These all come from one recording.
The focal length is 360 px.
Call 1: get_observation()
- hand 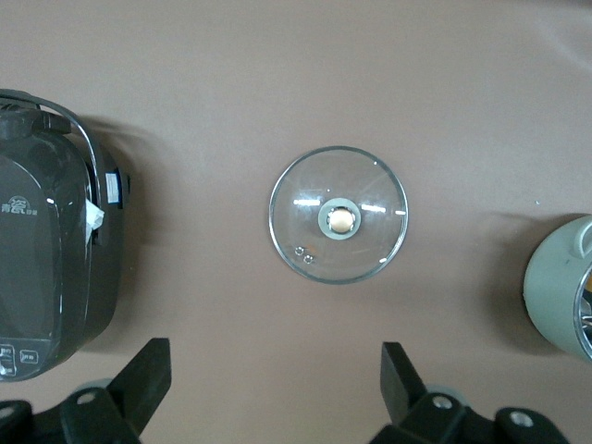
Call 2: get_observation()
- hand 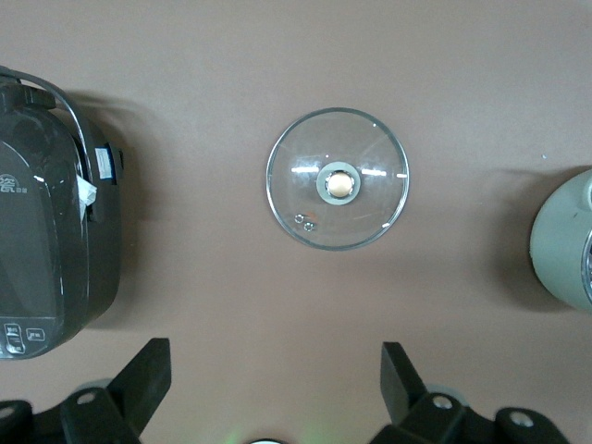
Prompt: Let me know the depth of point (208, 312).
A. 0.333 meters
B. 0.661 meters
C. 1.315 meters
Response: B. 0.661 meters

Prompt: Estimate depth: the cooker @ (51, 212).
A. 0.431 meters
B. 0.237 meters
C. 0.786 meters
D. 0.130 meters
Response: A. 0.431 meters

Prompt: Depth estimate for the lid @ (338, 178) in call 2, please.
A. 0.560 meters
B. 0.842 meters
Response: A. 0.560 meters

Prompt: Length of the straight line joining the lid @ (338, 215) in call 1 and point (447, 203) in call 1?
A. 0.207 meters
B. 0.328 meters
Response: A. 0.207 meters

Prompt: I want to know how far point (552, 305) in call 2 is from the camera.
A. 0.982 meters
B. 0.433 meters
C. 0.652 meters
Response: C. 0.652 meters

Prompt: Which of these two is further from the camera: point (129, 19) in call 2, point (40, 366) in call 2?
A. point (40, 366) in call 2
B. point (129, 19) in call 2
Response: A. point (40, 366) in call 2

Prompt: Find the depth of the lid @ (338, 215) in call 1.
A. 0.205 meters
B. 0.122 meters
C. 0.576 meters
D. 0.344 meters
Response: C. 0.576 meters

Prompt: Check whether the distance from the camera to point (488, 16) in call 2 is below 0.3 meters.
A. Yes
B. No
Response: B. No

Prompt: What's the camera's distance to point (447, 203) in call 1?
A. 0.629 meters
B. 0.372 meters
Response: A. 0.629 meters

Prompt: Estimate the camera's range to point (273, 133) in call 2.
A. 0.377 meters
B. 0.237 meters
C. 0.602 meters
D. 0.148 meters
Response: C. 0.602 meters

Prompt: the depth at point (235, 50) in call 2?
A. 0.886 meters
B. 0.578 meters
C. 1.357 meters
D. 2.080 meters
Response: B. 0.578 meters

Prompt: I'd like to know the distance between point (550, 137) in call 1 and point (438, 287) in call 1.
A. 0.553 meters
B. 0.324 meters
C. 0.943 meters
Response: B. 0.324 meters

